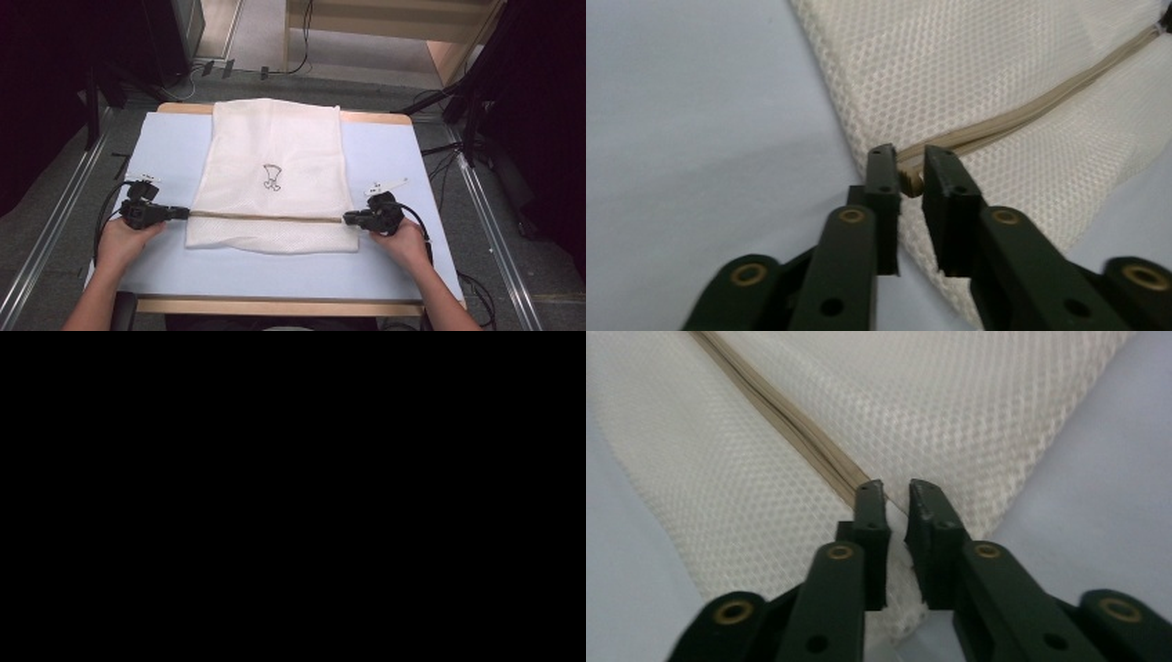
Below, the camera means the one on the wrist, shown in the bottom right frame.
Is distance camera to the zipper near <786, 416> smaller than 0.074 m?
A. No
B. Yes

A

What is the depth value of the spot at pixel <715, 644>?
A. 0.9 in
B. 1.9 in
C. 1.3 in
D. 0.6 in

B

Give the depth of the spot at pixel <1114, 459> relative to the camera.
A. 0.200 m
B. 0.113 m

B

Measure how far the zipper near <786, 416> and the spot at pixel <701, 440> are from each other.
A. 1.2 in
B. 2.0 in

B

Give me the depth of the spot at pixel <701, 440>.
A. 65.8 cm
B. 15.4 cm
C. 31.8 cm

B

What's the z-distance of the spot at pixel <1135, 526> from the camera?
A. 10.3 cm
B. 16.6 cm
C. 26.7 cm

A

